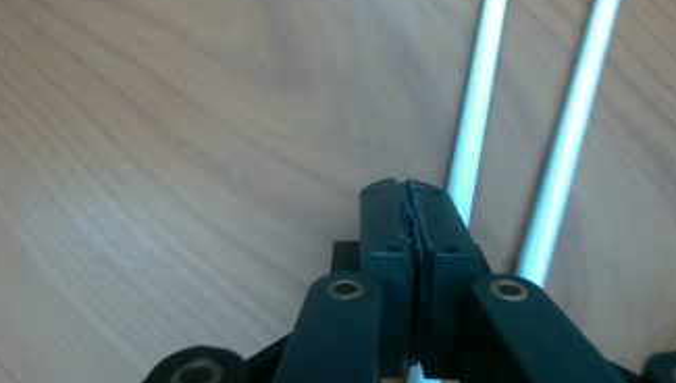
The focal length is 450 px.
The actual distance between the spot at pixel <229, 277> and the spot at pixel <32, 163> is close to 60 millimeters.
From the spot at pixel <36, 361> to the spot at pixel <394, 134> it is 103 millimeters.
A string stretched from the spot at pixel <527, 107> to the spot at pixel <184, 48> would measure 92 millimeters.
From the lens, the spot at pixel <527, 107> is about 116 millimeters away.
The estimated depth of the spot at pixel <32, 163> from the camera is 120 millimeters.
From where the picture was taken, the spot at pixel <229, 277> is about 112 millimeters away.
